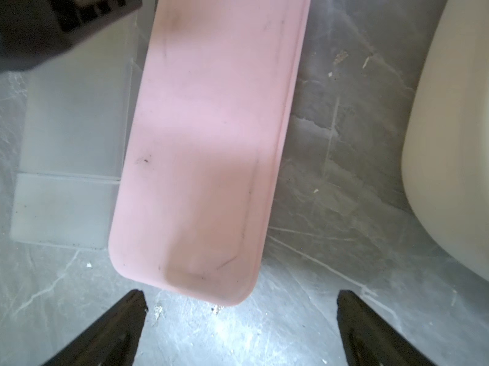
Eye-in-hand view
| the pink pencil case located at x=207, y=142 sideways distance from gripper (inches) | 0.7 to the left |
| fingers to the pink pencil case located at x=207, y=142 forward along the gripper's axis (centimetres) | 5.1 |
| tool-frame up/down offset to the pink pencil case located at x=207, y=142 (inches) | 2.2 up |
